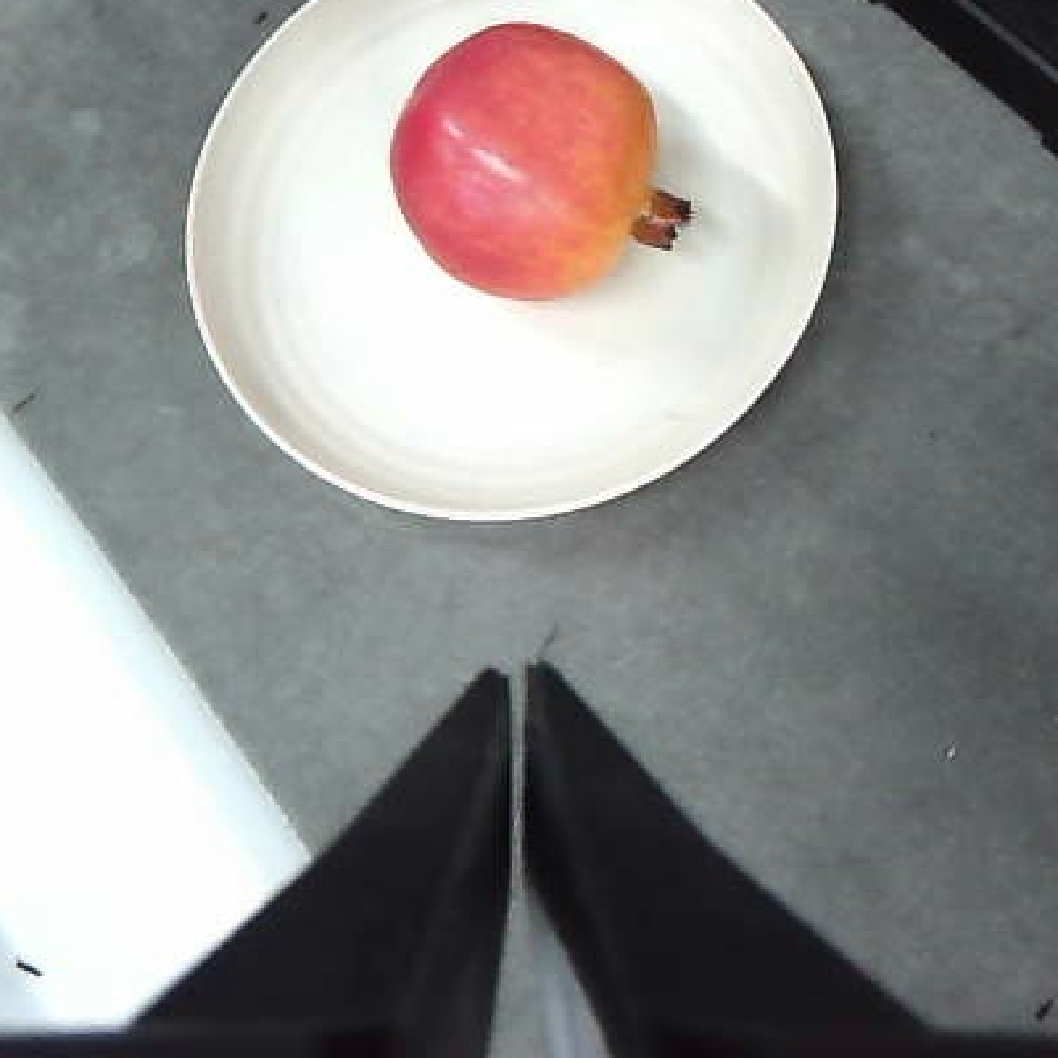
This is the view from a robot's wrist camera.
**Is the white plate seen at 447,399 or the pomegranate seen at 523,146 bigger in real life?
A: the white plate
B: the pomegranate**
A

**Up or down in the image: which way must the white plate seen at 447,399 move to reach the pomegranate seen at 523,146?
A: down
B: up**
B

